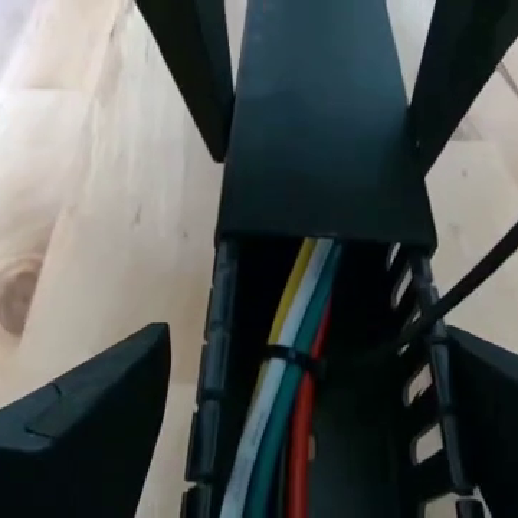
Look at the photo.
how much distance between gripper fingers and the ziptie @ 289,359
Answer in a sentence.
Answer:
Distance from the claw tips to the ziptie @ 289,359 is estimated at 0.3 inches.
